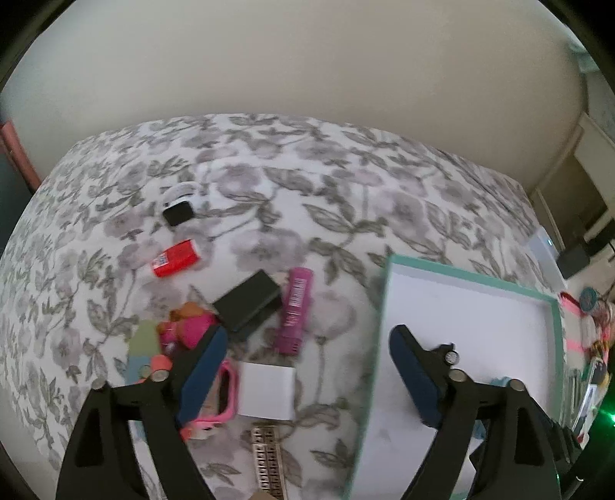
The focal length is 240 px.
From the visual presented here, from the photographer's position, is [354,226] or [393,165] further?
[393,165]

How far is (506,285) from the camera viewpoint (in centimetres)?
20.2

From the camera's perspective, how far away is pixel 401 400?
0.17 m

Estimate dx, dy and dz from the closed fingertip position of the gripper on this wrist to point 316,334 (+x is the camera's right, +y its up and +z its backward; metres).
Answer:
(0.009, -0.027, -0.071)

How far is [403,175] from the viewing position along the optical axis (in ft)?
1.00

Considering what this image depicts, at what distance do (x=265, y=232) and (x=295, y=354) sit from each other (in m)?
0.13

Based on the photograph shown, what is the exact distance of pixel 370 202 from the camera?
0.886 ft

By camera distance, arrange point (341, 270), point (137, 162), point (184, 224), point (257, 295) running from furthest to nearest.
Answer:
point (137, 162) > point (184, 224) > point (341, 270) > point (257, 295)

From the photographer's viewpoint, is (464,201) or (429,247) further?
(464,201)

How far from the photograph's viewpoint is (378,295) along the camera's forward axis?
220 millimetres

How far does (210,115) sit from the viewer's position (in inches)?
14.98

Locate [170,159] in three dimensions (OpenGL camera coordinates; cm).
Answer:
(-22.2, 17.2, -31.3)

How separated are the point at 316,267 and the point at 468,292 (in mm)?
175

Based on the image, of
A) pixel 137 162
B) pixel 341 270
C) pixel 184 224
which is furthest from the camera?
pixel 137 162

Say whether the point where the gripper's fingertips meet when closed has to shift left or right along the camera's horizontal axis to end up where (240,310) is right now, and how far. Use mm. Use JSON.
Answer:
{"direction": "left", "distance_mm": 49}

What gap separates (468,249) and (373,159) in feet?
0.61

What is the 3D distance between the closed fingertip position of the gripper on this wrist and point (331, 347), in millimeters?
78

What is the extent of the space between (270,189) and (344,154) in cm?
13.0

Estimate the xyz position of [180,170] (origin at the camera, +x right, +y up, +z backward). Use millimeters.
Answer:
(-186, 139, -294)

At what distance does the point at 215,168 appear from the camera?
289 mm

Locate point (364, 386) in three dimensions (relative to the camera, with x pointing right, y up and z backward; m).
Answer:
(0.050, -0.105, -0.180)

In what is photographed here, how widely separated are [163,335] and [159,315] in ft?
0.13

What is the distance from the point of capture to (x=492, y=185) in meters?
0.33

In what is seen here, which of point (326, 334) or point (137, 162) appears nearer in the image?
point (326, 334)

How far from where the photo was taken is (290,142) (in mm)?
330

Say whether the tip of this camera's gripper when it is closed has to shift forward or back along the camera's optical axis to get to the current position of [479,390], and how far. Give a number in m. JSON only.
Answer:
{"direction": "back", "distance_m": 0.073}

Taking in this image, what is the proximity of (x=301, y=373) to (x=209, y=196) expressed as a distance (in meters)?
0.23
